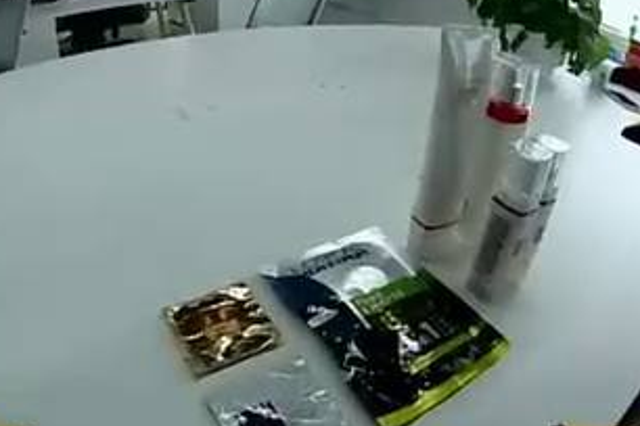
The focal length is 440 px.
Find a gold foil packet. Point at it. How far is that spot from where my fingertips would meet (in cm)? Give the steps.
Where the fingertips would meet: at (276, 405), depth ≈ 12.4 cm
Gold foil packet: at (220, 328), depth ≈ 29.0 cm
Ahead = object depth - fingertip depth = 29.0 - 12.4 = 16.6 cm
Right of the fingertips ≈ -4.0 cm
Down from the fingertips ≈ 1.2 cm
Total distance = √(ahead² + right² + down²) = √(16.6² + (-4.0)² + 1.2²) = 17.1 cm
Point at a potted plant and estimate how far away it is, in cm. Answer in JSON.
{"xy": [540, 5], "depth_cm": 80.3}
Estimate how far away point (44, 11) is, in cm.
209.4
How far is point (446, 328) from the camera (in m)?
0.287
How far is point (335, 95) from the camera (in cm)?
68.2
